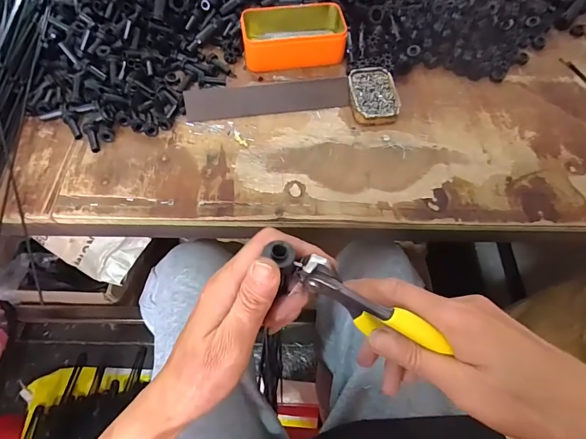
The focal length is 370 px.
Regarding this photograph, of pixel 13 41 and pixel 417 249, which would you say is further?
pixel 417 249

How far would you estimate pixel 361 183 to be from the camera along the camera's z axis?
45.6 centimetres

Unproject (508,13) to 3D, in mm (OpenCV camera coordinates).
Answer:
(321, -306, 555)

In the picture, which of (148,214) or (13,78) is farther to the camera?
(13,78)

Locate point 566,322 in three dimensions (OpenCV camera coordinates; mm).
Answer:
(402, 152, 549)

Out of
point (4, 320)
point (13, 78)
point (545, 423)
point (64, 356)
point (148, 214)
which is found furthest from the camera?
point (64, 356)

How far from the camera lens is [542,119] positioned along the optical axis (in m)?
0.501

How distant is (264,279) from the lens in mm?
209

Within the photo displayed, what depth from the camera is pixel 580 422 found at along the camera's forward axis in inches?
7.44

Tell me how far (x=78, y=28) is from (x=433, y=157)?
1.639ft

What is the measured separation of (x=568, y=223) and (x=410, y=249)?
72.3 centimetres

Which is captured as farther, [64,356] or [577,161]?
[64,356]

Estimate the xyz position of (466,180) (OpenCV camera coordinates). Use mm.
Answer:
(213, -48, 459)

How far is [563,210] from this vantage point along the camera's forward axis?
438 millimetres

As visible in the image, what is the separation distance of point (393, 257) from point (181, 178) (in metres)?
0.291

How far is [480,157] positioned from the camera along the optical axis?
475 millimetres

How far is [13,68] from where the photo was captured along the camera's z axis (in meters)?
0.478

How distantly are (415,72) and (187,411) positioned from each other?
0.518m

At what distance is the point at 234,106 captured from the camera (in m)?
0.495

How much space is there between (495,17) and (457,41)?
81 millimetres

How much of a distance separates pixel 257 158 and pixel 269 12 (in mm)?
230

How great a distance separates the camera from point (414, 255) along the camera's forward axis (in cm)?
113.6

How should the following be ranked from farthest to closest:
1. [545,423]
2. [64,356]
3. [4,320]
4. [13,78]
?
[64,356] > [4,320] > [13,78] > [545,423]
